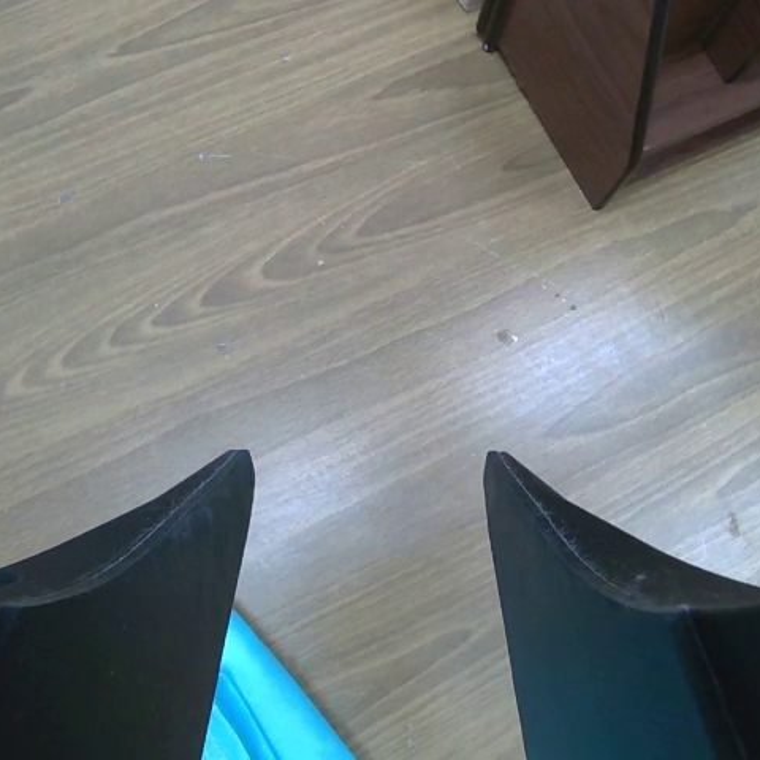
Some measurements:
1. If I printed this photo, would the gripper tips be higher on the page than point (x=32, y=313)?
no
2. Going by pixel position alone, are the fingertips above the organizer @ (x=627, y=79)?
no
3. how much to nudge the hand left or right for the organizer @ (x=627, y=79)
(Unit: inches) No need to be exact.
5 inches to the right
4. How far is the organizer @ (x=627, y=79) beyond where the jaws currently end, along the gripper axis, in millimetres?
about 211 millimetres
